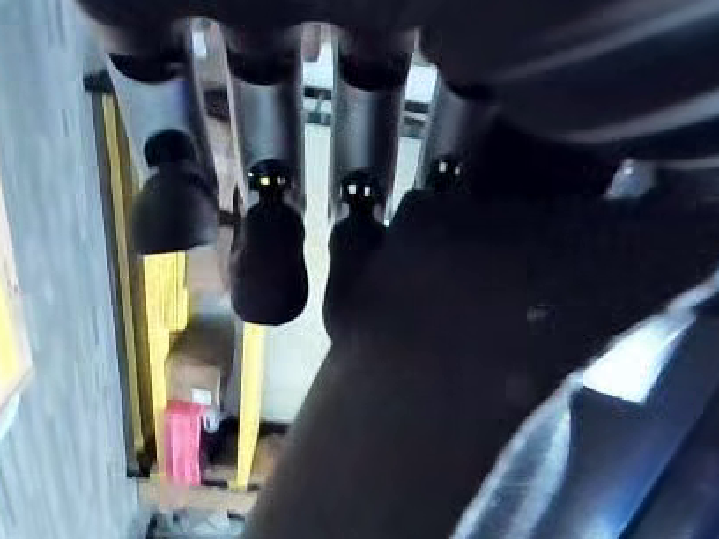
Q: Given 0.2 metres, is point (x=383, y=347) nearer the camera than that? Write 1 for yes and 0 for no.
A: 1
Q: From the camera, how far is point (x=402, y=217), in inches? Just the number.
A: 4.1
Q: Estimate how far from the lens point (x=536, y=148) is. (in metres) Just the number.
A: 0.095
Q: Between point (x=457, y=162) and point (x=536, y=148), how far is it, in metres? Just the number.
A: 0.014
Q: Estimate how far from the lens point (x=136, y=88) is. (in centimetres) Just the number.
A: 10.7
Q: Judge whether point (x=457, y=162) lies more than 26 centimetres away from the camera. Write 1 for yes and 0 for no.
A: 0
